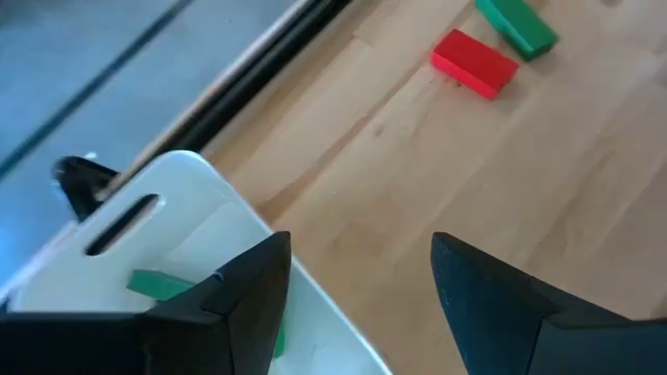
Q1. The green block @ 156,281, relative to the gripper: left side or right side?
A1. Left, I think.

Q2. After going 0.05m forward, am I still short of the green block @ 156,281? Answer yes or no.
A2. yes

